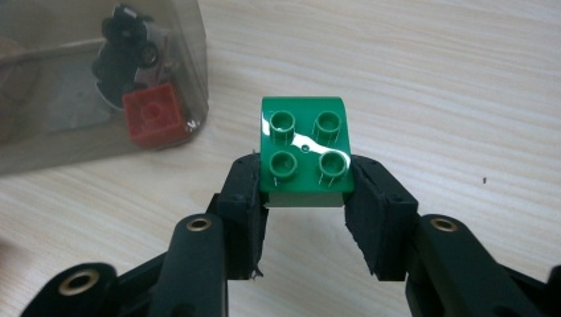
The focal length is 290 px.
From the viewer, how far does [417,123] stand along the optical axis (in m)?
0.195

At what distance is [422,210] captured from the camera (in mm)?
167

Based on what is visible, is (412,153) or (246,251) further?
(412,153)

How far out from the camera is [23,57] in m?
0.249

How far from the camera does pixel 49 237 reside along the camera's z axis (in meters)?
0.173

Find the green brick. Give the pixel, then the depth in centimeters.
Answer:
(304, 151), 9.7 centimeters

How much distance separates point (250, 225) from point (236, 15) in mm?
243

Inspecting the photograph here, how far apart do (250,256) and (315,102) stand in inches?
2.40

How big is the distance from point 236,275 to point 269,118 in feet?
0.178

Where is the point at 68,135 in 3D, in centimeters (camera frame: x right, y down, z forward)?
(-15.3, -1.7, 20.6)

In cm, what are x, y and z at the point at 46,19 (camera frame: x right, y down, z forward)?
(-22.5, -13.5, 27.6)

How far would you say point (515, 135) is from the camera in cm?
18.7

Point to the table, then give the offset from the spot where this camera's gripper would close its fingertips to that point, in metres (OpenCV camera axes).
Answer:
(429,79), offset (0.102, -0.065, 0.100)

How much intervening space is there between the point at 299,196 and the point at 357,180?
0.062ft

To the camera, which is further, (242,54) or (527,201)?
(242,54)

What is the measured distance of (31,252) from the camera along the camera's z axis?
16.9 centimetres

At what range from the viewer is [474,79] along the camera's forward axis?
0.210m

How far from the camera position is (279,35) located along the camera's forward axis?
0.246 metres

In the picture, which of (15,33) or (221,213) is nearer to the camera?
(221,213)
